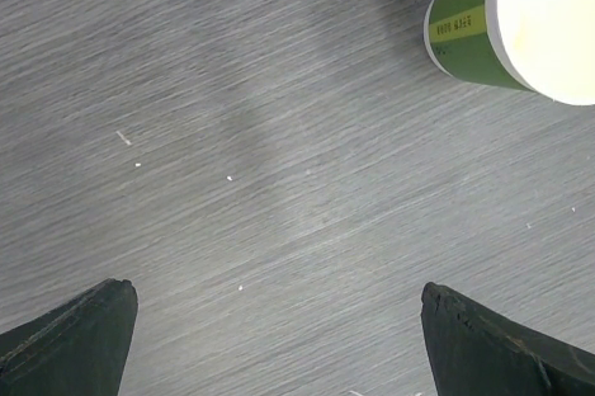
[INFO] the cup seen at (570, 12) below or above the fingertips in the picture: Above
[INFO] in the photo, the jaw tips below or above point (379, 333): Above
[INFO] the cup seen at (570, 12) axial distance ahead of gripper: 11.4 cm
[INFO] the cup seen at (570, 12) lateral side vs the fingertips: Right
